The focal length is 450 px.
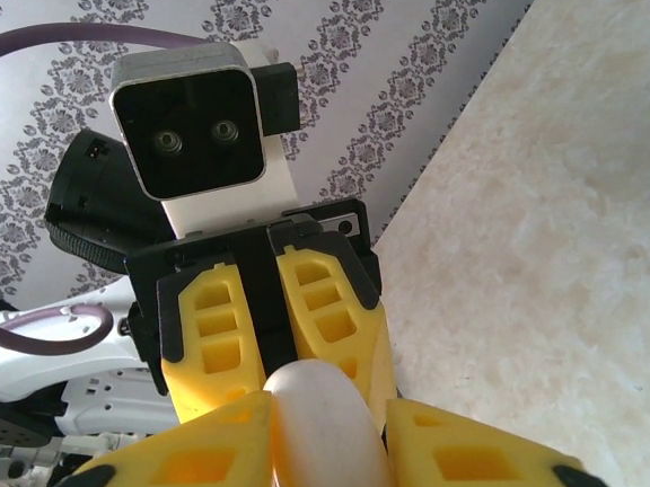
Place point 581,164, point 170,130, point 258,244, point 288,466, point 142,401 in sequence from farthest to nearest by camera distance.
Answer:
1. point 581,164
2. point 142,401
3. point 258,244
4. point 170,130
5. point 288,466

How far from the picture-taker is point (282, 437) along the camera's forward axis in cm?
8.4

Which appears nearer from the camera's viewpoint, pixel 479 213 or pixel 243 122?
pixel 243 122

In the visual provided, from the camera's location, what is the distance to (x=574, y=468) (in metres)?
0.06

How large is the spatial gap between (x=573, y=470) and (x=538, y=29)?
0.68 meters

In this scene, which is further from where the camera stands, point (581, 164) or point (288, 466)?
point (581, 164)

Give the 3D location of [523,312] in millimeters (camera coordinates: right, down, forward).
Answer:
(194, 68, 428)

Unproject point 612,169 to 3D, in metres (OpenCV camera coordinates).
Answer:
(0.271, -0.070, 0.411)

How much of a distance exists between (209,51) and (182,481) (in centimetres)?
12.1

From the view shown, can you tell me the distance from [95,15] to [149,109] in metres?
0.56

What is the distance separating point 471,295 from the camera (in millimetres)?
495

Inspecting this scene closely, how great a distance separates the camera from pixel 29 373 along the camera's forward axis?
35.8 centimetres

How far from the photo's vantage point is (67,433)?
424mm

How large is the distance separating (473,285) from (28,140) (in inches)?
23.73

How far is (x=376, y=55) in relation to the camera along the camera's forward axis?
2.217 feet

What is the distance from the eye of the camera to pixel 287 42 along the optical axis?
637 millimetres

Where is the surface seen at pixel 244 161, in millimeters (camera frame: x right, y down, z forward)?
(-27, -28, 151)

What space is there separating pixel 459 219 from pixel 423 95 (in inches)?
10.10

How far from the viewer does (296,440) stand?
8.1 centimetres

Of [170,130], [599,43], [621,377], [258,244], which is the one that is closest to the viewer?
[170,130]

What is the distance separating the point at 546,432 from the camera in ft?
1.18

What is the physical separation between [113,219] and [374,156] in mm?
544
